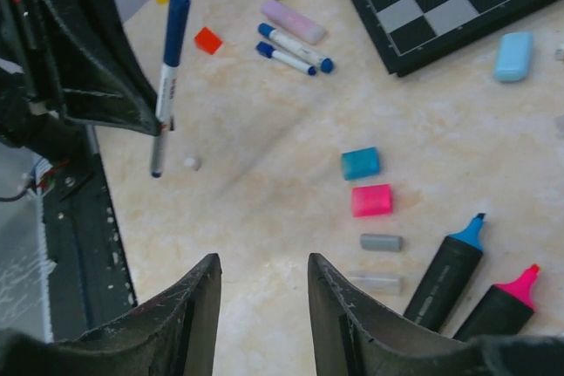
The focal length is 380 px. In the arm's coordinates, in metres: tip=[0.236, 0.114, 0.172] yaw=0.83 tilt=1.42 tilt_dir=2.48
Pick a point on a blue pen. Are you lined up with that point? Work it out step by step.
Blue pen: at (173, 60)
Spot straight below the gripper: (368, 339)
Gap right in the picture ≈ -0.060 m
Gap up in the picture ≈ 0.139 m
Picture right, in the arm's axes = (cos(yaw), sin(yaw)) = (cos(0.83), sin(0.83)) = (0.675, 0.738)
Picture up, in the arm's axes = (-sin(yaw), cos(yaw)) = (-0.738, 0.675)
Move = gap right * picture right + gap up * picture up = -0.060 * (0.675, 0.738) + 0.139 * (-0.738, 0.675) = (-0.143, 0.050) m
Target = tip + move = (0.236, 0.114) + (-0.143, 0.050) = (0.093, 0.164) m
Distance to move = sqrt((-0.143)^2 + 0.050^2) = 0.151 m
Lined up (within 0.02 m)? 0.151 >= 0.02, so no
